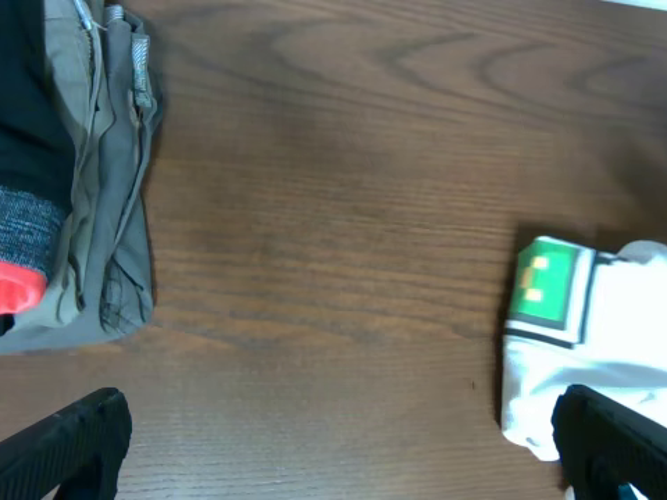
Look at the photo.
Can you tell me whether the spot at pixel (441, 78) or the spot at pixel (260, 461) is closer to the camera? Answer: the spot at pixel (260, 461)
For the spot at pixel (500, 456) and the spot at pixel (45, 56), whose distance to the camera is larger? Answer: the spot at pixel (500, 456)
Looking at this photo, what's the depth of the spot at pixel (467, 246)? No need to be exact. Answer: approx. 0.38 m
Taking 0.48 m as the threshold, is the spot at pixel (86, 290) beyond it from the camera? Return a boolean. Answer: false
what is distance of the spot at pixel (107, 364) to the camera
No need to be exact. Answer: approx. 0.31 m
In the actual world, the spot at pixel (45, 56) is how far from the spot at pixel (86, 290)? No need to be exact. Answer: approx. 0.14 m
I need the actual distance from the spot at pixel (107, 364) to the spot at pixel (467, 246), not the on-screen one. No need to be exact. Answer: approx. 0.29 m
